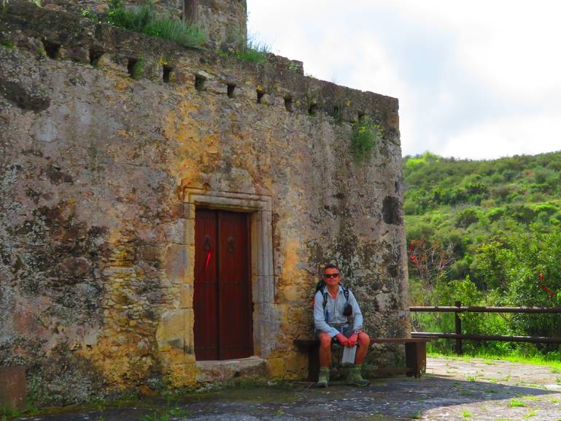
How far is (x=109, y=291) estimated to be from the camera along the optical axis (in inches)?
239

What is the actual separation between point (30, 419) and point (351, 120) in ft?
16.5

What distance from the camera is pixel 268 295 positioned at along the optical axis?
721 centimetres

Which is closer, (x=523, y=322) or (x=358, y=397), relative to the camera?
(x=358, y=397)

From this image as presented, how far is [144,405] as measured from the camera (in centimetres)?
584

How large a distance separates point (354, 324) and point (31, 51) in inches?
168

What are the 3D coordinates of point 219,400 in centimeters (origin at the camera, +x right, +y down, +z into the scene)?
(-55, 172, 608)

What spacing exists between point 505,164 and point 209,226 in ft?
125

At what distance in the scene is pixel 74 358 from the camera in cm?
581

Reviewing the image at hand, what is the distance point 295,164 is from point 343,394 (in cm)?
264

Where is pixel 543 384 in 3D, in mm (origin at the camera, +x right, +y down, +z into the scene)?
(2803, 1850, 7006)

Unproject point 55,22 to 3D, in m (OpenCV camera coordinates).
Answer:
(-2.09, -1.75, 6.15)

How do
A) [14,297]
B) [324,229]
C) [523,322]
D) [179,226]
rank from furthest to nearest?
[523,322] → [324,229] → [179,226] → [14,297]

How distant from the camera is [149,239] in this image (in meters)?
6.39

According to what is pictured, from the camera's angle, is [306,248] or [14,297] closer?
[14,297]

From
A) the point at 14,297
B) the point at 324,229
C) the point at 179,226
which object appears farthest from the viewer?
the point at 324,229

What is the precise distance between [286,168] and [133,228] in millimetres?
2023

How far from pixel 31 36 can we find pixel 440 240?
23520 mm

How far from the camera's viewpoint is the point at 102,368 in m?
5.96

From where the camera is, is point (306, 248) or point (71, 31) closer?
point (71, 31)

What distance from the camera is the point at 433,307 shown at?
1134 cm

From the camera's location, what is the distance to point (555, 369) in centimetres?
851

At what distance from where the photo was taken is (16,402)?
5.44 metres
